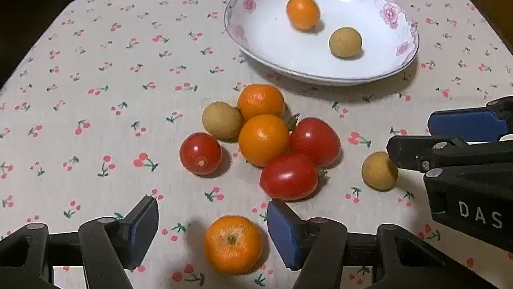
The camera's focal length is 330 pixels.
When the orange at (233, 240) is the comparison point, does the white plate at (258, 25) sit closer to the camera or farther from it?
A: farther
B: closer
A
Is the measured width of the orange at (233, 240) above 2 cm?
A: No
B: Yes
B
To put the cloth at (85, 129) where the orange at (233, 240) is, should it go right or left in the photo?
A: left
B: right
B
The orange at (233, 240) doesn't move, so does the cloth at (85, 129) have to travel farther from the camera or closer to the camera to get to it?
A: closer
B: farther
A
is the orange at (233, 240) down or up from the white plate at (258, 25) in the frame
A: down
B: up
A
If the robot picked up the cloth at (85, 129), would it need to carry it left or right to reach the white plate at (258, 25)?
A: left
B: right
B
